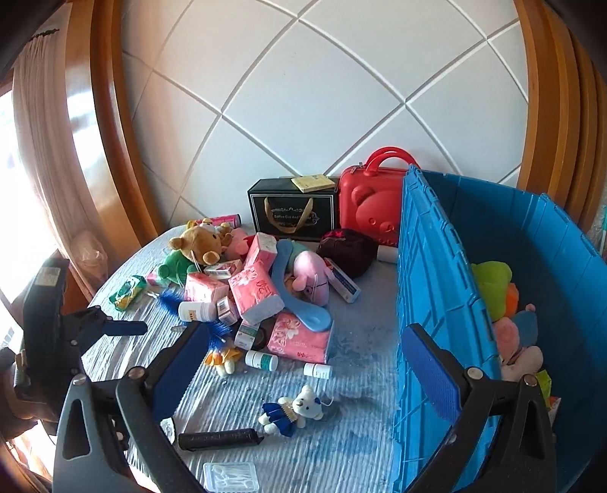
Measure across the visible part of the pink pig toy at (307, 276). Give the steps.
Real size: about 8.0 cm
Edges: (293, 273), (328, 281)
Size in pixels = sqrt((328 - 293)^2 + (281 - 273)^2) = 36 px
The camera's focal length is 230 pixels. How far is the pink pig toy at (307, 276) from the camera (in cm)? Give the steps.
Distance = focal length * real size / size in pixels = 230 * 8.0 / 36 = 51.1 cm
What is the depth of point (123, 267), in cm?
75.3
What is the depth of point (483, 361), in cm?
11.3
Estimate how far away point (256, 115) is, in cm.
65.3
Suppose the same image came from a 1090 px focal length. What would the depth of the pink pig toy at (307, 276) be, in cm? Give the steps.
Distance = focal length * real size / size in pixels = 1090 * 8.0 / 36 = 242.2 cm
